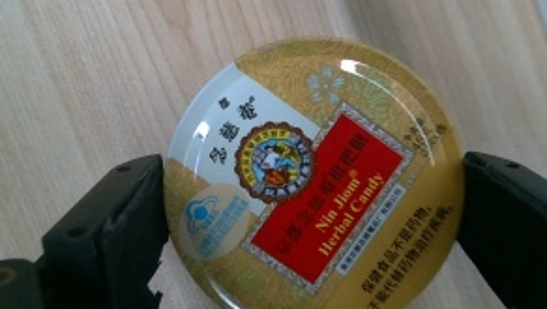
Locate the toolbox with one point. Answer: No toolbox in view.
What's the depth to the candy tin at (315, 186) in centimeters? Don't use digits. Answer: Eight centimetres.
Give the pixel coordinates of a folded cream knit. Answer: Can't see any folded cream knit.
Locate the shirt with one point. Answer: Shirt not found.
